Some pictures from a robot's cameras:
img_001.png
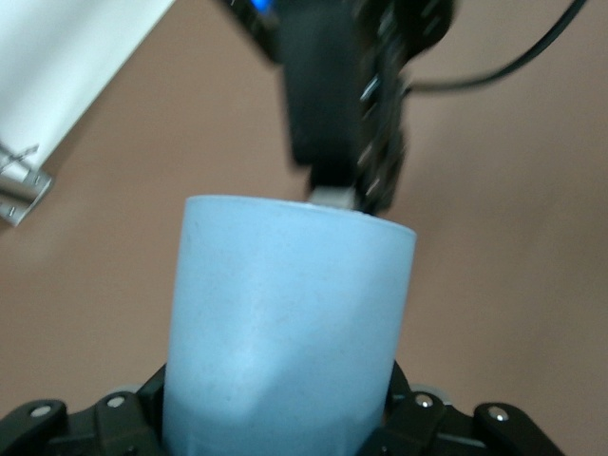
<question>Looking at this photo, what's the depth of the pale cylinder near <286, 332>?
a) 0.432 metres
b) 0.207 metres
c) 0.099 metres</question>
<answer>c) 0.099 metres</answer>
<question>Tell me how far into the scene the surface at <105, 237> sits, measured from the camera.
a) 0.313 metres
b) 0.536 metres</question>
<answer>b) 0.536 metres</answer>
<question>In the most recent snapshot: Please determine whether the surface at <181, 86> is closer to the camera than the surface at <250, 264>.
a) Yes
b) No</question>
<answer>b) No</answer>
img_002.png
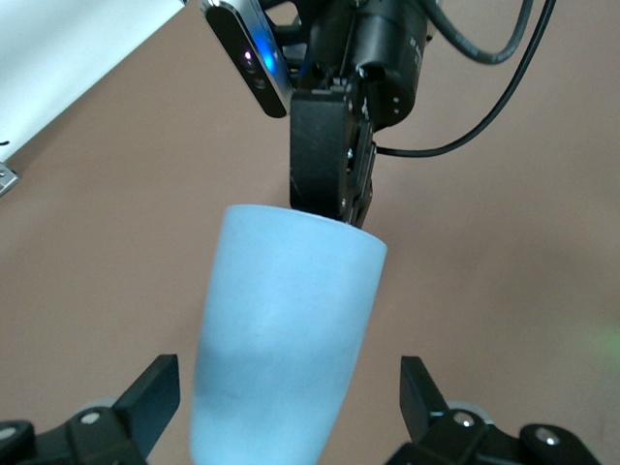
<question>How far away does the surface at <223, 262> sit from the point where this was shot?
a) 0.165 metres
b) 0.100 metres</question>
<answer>a) 0.165 metres</answer>
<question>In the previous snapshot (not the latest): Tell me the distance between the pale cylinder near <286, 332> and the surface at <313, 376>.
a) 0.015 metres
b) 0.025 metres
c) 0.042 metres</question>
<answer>a) 0.015 metres</answer>
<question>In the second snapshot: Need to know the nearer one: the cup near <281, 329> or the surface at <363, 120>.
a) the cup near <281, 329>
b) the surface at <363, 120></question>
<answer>a) the cup near <281, 329></answer>
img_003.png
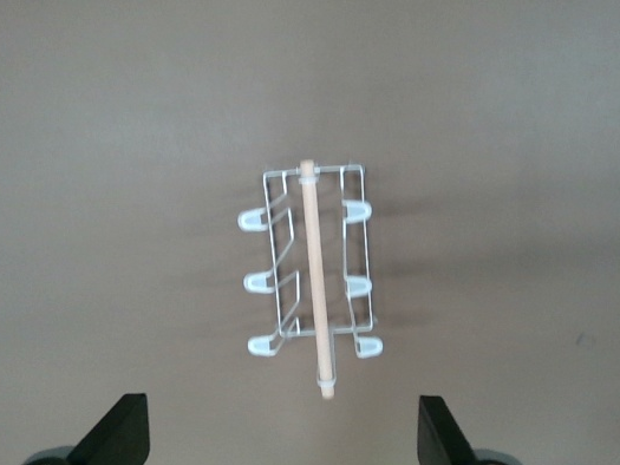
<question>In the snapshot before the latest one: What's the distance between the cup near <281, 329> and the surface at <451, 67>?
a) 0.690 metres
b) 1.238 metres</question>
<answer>a) 0.690 metres</answer>
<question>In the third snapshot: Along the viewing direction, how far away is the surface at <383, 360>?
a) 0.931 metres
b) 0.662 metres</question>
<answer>b) 0.662 metres</answer>
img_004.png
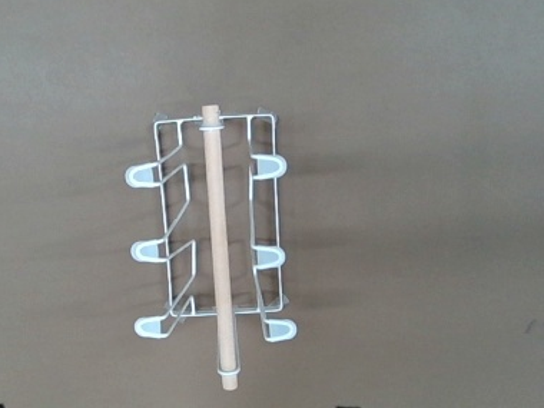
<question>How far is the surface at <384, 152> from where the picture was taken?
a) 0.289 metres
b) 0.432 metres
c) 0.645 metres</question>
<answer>c) 0.645 metres</answer>
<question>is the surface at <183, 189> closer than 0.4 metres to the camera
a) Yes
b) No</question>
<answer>b) No</answer>
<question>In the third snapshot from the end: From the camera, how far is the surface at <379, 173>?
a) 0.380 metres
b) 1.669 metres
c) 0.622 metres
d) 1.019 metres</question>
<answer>c) 0.622 metres</answer>
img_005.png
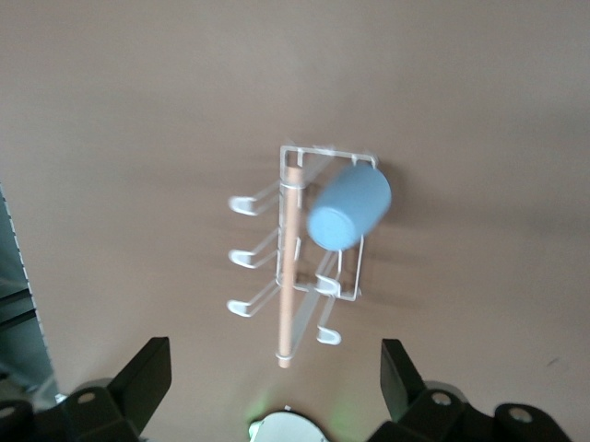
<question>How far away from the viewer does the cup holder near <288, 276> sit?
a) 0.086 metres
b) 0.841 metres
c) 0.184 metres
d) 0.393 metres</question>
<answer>d) 0.393 metres</answer>
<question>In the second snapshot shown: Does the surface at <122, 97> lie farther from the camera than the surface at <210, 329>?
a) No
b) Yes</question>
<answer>b) Yes</answer>
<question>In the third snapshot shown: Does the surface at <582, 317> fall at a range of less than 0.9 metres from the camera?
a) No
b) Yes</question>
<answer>b) Yes</answer>
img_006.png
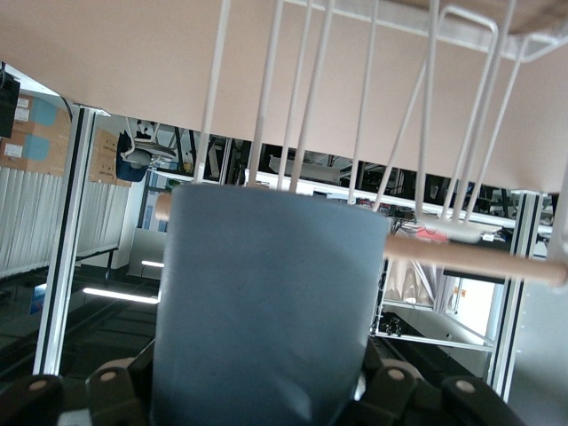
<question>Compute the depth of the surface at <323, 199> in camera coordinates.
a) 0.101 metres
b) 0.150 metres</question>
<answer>a) 0.101 metres</answer>
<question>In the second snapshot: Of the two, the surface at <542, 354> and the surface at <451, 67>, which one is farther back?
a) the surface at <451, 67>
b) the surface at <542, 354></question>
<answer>a) the surface at <451, 67></answer>
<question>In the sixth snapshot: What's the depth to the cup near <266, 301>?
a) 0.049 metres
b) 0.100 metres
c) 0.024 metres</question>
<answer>b) 0.100 metres</answer>
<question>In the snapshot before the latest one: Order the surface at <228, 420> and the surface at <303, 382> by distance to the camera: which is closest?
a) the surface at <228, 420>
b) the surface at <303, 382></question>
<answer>b) the surface at <303, 382></answer>
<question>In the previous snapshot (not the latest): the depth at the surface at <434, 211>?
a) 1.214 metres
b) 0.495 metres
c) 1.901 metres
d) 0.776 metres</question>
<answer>b) 0.495 metres</answer>
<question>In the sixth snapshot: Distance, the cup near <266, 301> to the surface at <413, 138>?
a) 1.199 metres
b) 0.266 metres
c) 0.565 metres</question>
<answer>c) 0.565 metres</answer>
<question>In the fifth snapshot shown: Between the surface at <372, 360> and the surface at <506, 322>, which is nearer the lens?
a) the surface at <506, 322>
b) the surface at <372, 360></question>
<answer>a) the surface at <506, 322></answer>
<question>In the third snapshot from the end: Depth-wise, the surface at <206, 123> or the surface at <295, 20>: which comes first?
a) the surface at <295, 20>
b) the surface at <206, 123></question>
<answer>b) the surface at <206, 123></answer>
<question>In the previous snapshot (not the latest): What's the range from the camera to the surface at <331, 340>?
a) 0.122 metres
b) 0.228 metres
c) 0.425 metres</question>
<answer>c) 0.425 metres</answer>
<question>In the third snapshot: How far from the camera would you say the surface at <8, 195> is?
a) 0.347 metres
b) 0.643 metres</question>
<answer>b) 0.643 metres</answer>
